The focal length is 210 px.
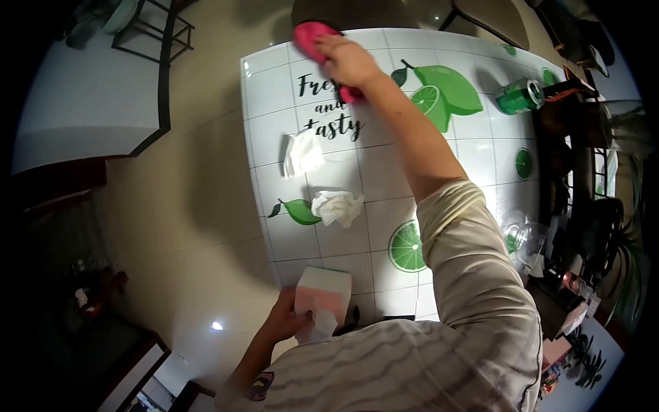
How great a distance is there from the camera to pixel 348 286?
1.197 feet

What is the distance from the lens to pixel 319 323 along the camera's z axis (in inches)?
13.33

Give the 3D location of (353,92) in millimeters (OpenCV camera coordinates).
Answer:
(34, -199, 327)

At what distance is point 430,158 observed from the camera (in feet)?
0.78

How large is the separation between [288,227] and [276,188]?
79 mm

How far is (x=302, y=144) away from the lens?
1.189 ft

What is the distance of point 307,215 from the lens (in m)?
0.40

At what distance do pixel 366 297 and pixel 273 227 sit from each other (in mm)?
251

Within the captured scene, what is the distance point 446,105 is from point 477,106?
0.262 feet

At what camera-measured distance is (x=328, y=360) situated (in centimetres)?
22.3

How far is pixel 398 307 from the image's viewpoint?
42.9cm

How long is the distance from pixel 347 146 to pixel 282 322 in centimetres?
34.3

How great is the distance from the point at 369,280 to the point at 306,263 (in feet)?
0.45

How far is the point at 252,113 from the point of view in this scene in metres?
0.37

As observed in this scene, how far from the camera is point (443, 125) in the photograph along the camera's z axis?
0.34 metres

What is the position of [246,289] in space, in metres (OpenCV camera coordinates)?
(-0.803, 0.753, 1.725)

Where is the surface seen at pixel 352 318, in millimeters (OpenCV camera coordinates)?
(43, 254, 438)
